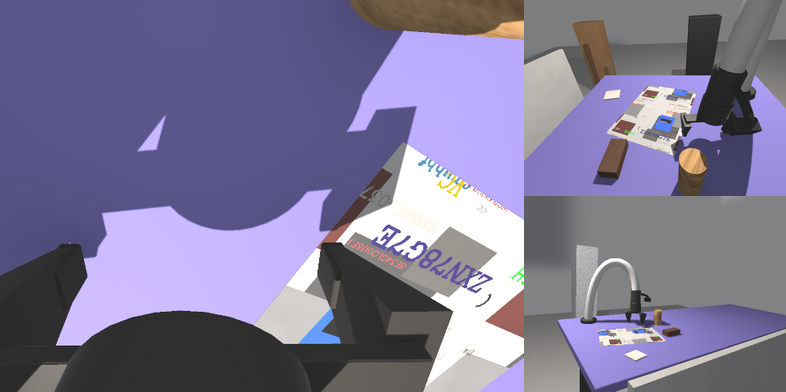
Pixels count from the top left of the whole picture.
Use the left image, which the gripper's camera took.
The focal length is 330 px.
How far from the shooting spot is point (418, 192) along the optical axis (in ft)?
0.555

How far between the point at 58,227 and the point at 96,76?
6.8cm

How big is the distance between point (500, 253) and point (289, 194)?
13.5 cm

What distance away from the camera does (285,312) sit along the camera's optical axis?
0.628 ft

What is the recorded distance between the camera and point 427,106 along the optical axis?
0.485ft

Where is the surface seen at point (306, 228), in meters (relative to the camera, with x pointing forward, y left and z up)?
(0.166, -0.021, -0.016)

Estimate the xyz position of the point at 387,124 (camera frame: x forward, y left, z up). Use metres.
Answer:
(0.148, -0.052, 0.030)

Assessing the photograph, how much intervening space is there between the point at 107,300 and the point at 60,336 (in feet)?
0.118

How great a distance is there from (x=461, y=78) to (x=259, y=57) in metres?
0.085

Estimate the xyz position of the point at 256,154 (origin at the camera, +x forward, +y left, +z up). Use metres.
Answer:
(0.141, 0.003, 0.018)

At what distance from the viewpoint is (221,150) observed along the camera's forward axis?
0.447ft

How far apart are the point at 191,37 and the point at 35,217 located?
9.8 cm

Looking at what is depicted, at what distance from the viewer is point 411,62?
0.449 feet

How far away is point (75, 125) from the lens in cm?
11.8

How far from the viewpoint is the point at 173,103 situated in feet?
0.403

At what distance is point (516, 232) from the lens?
0.197 meters

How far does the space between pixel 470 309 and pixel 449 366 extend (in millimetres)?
58

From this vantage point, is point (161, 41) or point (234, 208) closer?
point (161, 41)

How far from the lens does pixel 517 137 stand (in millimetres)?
166

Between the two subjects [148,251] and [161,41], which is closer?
[161,41]
